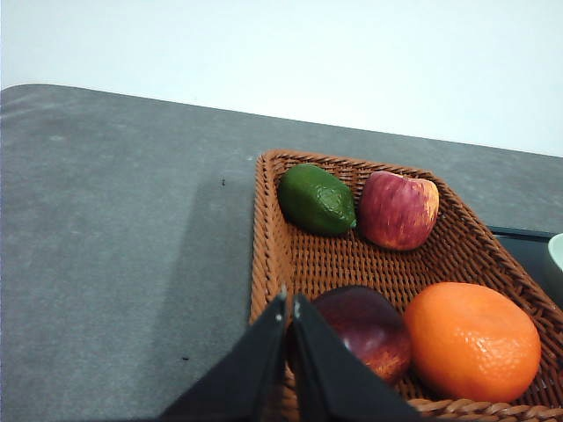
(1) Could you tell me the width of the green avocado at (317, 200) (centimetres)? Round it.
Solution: ~6 cm
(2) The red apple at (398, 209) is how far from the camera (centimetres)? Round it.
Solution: ~34 cm
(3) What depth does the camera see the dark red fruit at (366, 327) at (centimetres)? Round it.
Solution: ~21 cm
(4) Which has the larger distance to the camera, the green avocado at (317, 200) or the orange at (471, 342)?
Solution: the green avocado
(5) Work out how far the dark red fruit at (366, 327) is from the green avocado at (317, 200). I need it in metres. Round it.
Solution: ~0.17 m
